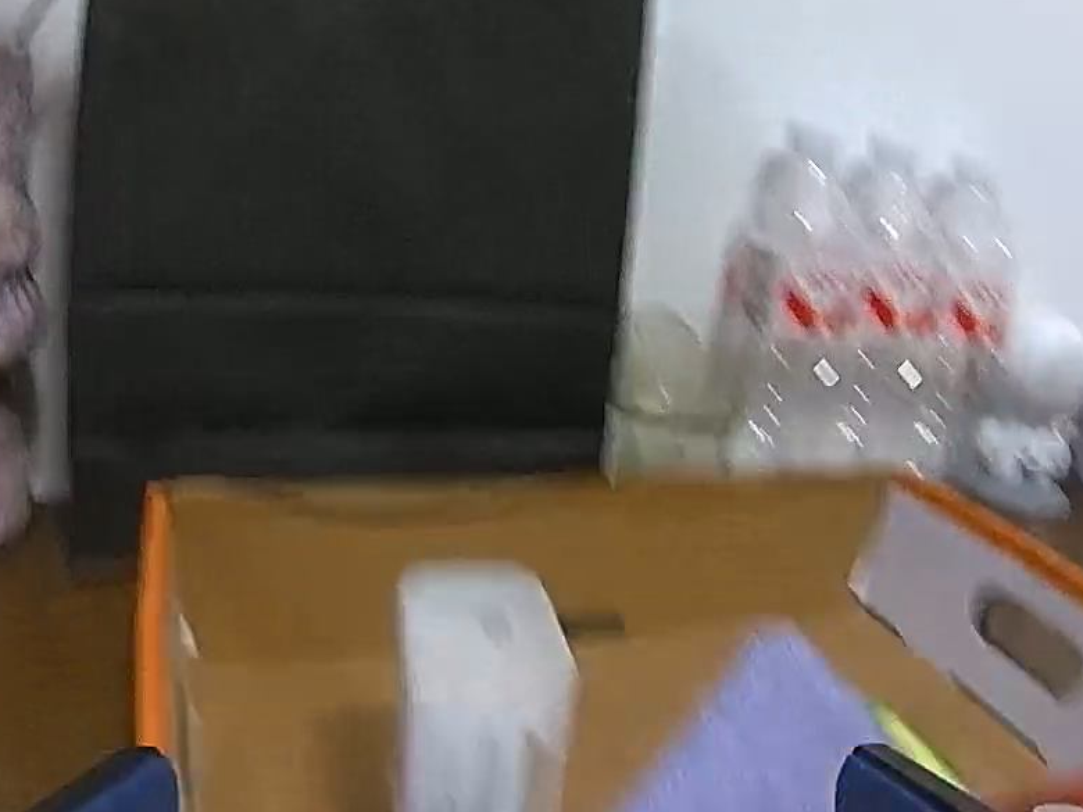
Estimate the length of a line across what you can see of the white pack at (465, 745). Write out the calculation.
Actual size ≈ 4.5 cm
Opposite edges: (396, 744), (569, 747)
Size in the image = √((569 − 396)² + (747 − 744)²) = 173 px
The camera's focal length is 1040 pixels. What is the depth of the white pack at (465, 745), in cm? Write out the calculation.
Depth = focal length × actual size ÷ size in the image = 1040 × 4.5 ÷ 173 = 27.1 cm
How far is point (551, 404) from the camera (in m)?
0.49
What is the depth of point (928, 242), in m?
0.60
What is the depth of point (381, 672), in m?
0.41
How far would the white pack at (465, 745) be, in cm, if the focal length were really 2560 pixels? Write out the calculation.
Depth = focal length × actual size ÷ size in the image = 2560 × 4.5 ÷ 173 = 66.6 cm
